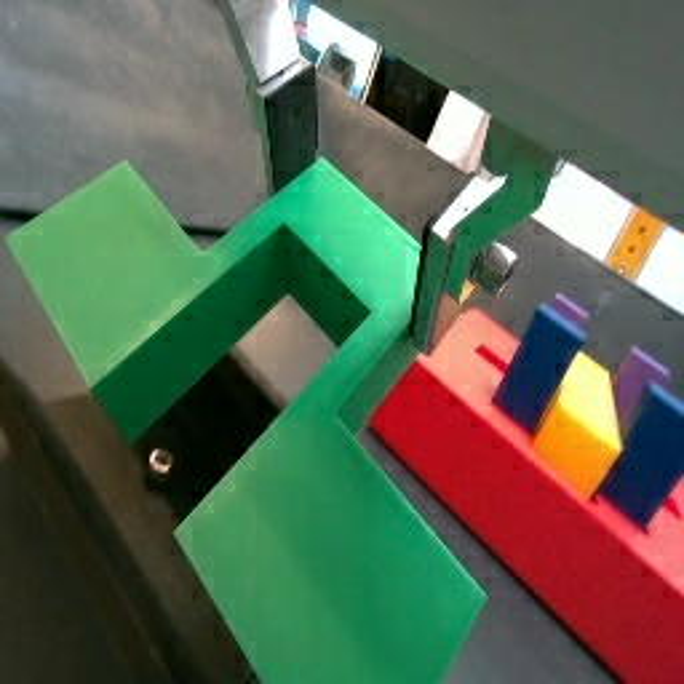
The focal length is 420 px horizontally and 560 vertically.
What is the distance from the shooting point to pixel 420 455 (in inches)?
10.82

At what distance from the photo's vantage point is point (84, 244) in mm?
141

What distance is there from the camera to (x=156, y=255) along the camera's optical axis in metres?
0.14

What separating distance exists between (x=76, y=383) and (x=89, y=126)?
19.5cm

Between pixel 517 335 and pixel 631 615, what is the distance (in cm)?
33.5

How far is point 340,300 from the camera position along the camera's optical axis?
0.477 feet

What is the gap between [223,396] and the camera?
7.36 inches

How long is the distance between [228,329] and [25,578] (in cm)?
8.8

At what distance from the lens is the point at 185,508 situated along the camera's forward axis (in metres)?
0.17

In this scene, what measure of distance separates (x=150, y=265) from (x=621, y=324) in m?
0.52

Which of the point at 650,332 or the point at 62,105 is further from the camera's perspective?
the point at 650,332

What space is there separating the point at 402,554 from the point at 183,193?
0.35 m

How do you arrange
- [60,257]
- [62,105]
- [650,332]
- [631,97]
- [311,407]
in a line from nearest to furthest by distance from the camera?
[631,97], [311,407], [60,257], [62,105], [650,332]

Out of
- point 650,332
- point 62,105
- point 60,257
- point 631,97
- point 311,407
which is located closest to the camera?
point 631,97

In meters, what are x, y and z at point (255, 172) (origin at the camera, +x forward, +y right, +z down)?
(0.478, -0.091, -0.146)

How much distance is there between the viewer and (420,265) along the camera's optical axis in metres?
0.12

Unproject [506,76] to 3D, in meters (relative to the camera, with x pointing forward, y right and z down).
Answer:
(0.068, 0.028, -0.033)

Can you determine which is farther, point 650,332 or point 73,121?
point 650,332

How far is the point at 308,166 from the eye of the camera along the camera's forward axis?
6.49 inches

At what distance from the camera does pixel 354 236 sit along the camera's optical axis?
0.15m

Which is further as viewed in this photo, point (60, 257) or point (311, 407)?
point (60, 257)

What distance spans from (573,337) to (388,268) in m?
0.17

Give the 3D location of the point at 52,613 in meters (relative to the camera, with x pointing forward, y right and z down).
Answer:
(0.130, -0.089, 0.064)
